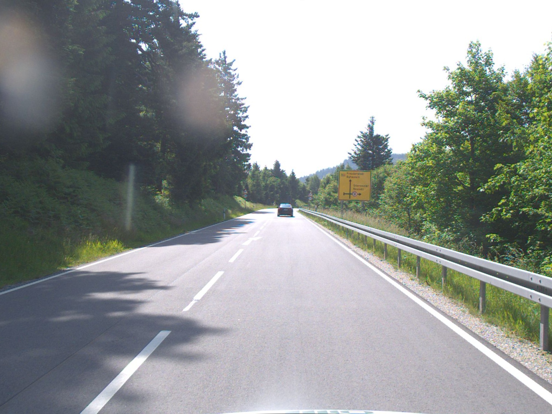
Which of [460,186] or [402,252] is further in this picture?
[460,186]

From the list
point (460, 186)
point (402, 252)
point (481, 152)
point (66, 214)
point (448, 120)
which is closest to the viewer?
point (402, 252)

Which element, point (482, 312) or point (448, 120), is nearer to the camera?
point (482, 312)

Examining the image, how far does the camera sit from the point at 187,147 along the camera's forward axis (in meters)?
44.6

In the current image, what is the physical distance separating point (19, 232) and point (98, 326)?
11.4 m

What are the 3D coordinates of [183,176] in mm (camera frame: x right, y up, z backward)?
(-7365, 2344, -44777)

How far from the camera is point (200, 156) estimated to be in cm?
4824

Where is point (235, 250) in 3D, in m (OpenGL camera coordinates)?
(-1.29, -1.32, -17.67)

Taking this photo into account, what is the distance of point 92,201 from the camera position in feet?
76.6

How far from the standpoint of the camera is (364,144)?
2816 inches

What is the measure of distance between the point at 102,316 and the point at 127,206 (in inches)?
898

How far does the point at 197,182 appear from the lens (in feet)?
163

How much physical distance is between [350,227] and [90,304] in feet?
54.9

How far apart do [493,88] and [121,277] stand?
19978 mm

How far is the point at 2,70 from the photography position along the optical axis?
21455 millimetres

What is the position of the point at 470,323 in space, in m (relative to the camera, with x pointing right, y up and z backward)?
(2.55, -1.45, -7.20)

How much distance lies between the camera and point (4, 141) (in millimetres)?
20408

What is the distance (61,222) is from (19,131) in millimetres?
4008

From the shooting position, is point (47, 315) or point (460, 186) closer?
point (47, 315)

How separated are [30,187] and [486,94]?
19.6 meters

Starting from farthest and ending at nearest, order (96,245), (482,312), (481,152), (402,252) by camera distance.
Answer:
(481,152) → (96,245) → (402,252) → (482,312)

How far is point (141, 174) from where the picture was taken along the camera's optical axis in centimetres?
3625

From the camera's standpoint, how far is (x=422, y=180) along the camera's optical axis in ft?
95.8
